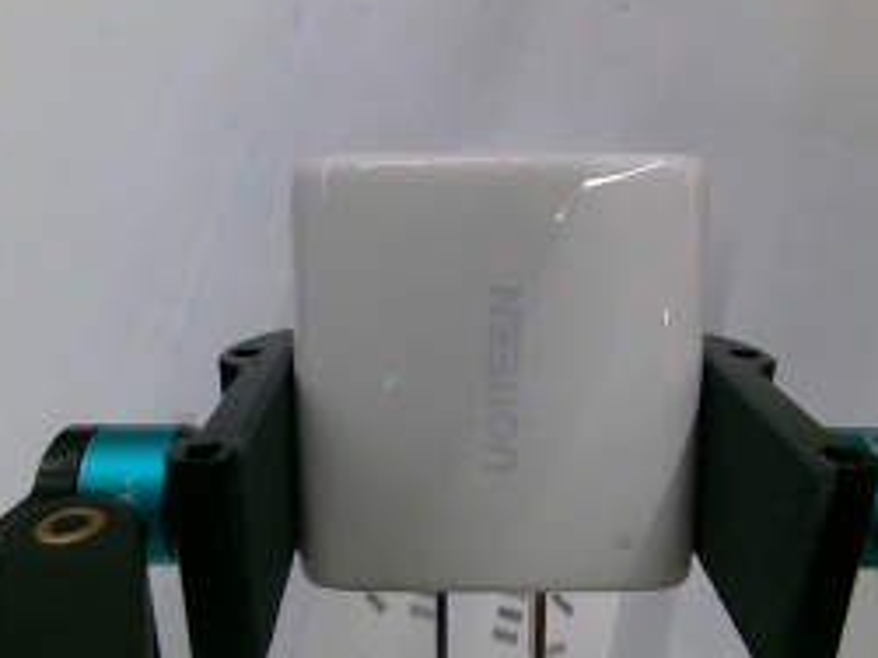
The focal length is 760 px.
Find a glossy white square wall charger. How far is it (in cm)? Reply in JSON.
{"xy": [498, 271], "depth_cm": 8.6}
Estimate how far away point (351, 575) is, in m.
0.096
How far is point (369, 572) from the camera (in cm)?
9.6
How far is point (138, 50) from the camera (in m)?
0.329
